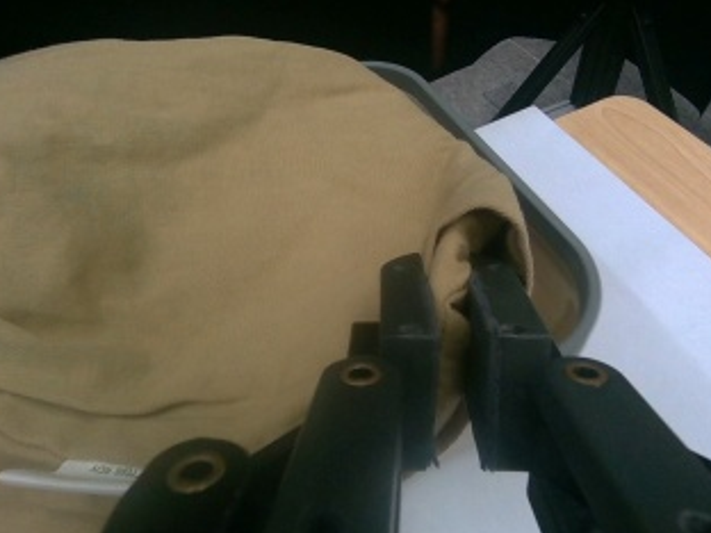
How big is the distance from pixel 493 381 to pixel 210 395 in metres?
0.115

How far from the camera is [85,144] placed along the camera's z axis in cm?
18.2

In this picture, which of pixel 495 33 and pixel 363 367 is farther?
pixel 495 33

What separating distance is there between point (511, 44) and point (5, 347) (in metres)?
1.610

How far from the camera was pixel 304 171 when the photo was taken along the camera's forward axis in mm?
192

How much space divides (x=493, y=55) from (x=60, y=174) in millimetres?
1495

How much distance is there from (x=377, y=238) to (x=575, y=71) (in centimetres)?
142.6

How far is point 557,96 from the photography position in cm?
133.4

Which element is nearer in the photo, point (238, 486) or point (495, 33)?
point (238, 486)

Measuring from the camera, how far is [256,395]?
16.6 centimetres

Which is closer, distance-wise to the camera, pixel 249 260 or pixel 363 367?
pixel 363 367

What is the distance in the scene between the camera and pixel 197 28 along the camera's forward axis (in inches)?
37.99

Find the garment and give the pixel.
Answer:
(142, 224)

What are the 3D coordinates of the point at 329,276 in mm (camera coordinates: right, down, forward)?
(-9, 4, 181)

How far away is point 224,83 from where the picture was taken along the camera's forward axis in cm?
19.8

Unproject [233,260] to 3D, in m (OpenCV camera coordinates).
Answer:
(-0.043, -0.002, 0.180)

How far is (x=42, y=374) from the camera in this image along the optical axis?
0.149 metres

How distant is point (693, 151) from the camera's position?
0.345 m

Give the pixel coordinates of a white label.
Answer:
(69, 474)
